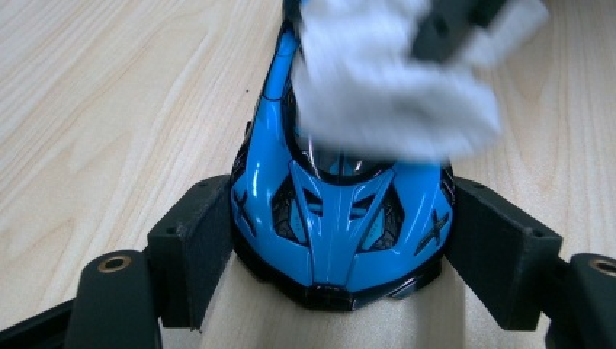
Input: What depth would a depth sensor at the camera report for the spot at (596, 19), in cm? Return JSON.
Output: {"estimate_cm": 15.8}
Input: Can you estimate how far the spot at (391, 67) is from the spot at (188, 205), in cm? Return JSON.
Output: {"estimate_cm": 5.5}
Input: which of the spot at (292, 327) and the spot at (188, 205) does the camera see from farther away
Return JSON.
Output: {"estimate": "spot at (292, 327)"}
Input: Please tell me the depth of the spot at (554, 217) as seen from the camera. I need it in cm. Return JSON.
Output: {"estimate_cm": 10.9}
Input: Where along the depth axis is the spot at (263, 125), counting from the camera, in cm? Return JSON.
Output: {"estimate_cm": 9.3}
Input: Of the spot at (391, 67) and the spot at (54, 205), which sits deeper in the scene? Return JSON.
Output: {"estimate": "spot at (54, 205)"}
